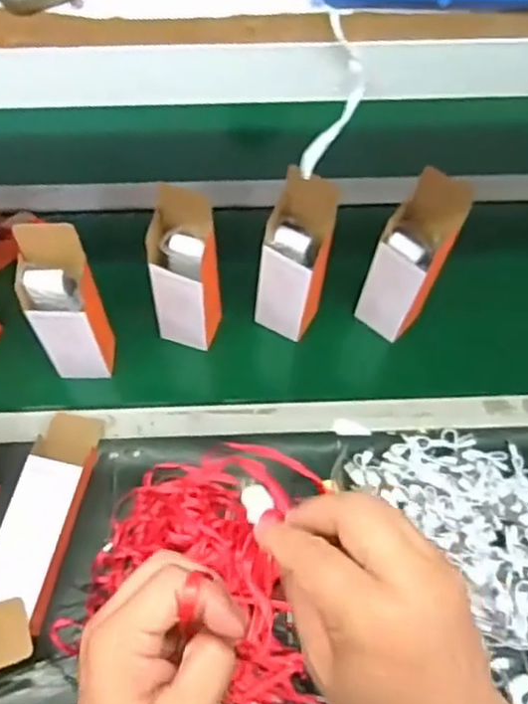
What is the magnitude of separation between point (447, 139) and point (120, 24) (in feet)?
3.351

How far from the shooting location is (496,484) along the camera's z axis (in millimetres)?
779

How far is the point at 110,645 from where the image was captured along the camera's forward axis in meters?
0.313

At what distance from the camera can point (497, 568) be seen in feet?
2.372

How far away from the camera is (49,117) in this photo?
1463 millimetres

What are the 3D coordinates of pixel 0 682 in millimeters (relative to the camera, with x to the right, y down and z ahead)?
(-273, 343, 685)

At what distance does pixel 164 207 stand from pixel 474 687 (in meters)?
0.556

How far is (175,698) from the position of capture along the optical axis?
30.7 cm

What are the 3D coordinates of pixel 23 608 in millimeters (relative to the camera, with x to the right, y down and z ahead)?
(-241, 257, 664)

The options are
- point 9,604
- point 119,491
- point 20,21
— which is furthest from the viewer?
point 119,491

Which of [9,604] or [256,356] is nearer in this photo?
[9,604]

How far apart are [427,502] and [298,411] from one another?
184 millimetres

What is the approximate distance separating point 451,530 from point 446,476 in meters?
0.064

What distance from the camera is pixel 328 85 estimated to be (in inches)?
15.20

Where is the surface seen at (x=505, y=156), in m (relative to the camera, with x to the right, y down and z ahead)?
(0.443, -0.359, 1.255)

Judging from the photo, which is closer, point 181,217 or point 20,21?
point 20,21

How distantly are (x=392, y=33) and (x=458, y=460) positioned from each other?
1.807ft

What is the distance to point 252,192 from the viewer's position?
84.7 cm

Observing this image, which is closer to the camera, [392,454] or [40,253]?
[40,253]

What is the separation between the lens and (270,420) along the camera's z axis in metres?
0.818

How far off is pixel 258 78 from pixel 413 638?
1.009 ft

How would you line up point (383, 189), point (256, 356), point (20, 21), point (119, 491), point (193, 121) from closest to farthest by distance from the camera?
point (20, 21)
point (119, 491)
point (256, 356)
point (383, 189)
point (193, 121)

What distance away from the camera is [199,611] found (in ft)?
1.059
